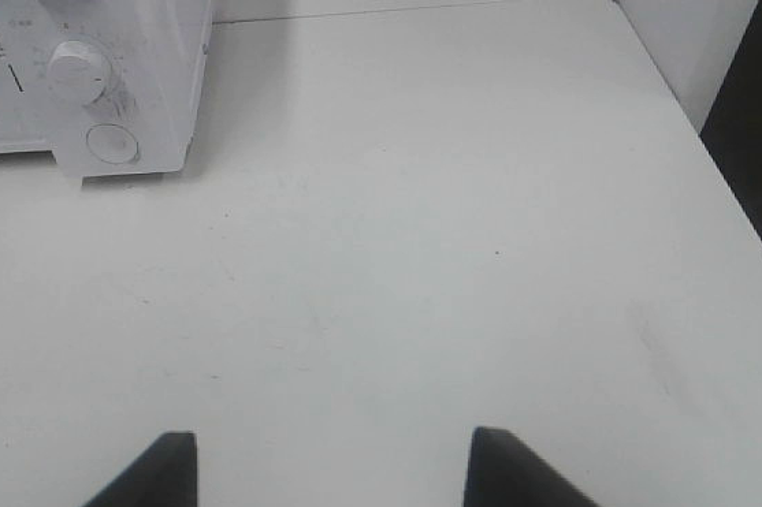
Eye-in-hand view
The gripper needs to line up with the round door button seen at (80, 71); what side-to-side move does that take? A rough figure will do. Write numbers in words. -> Fifteen centimetres to the left
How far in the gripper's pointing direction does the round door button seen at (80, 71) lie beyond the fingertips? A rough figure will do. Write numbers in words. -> Thirty-six centimetres
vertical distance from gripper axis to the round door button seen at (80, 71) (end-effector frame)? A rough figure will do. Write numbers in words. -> Five centimetres up
